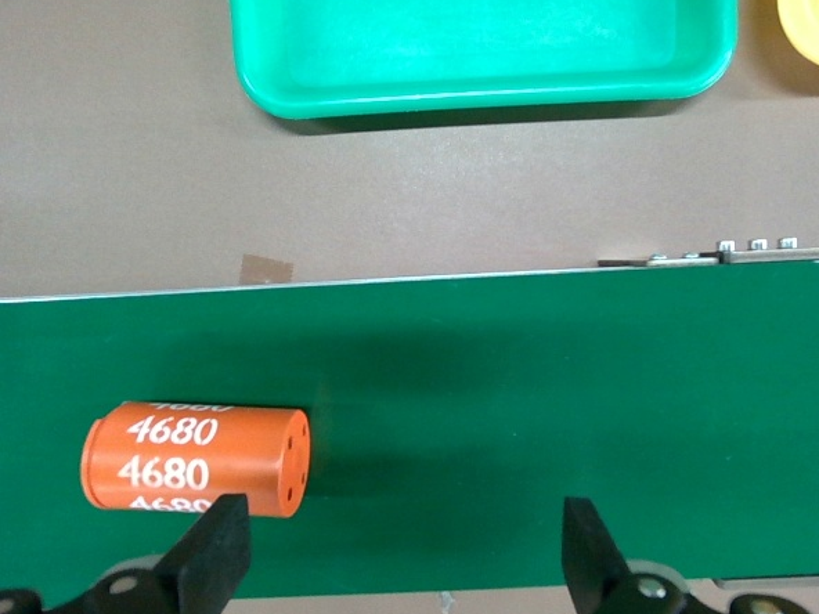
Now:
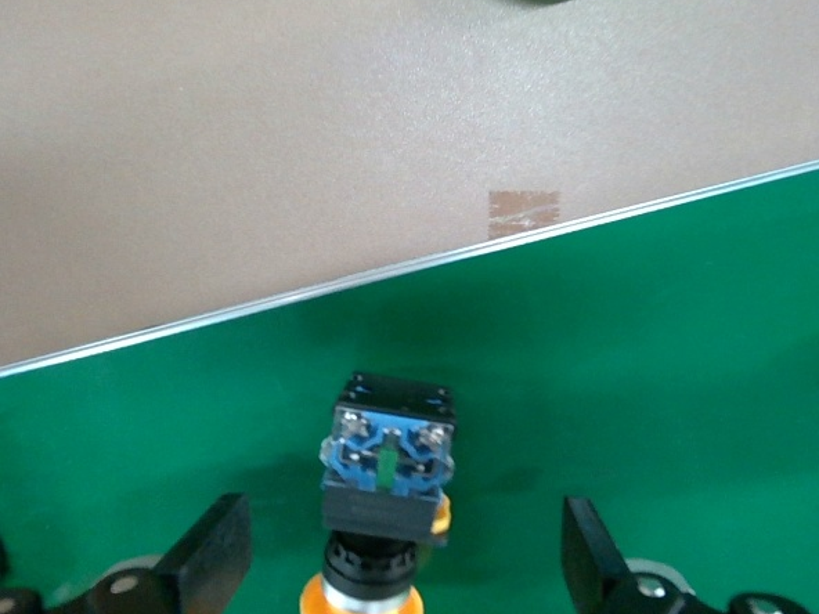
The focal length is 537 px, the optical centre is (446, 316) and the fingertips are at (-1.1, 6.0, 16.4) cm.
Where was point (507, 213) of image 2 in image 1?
[253, 271]
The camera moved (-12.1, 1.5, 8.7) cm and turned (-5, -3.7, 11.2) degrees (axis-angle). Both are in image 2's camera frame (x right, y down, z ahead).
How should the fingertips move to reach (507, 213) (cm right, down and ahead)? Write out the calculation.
Same point in image 1: (253, 271)
Lens distortion: small
Without the rotation = (253, 271) rotated by (5, 3.7, -11.2) degrees = (280, 260)
Shift in x = 280 - 507 = -227 px
Pixels from centre = 280 - 446 = -166 px
Depth = (focal length × move right - pixels from centre × move ahead) / shift = (537 × (-12.1) - (-166) × 8.7) / (-227) = (-6497.7 - (-1444.2)) / (-227) = -5053.5 / (-227) = 22.3 cm
Right of the camera = (x - centre x) × depth / focal length = (507 - 446) × 22.3 / 537 = 2.5 cm
Down from the camera = (y - centre y) × depth / focal length = (213 - 316) × 22.3 / 537 = -4.3 cm
Offset = (right, down, depth) - fingertips = (2.5, -4.3, 22.3) - (-1.1, 6.0, 16.4) = (3.6, -10.3, 5.9) cm
Between the fingers? no
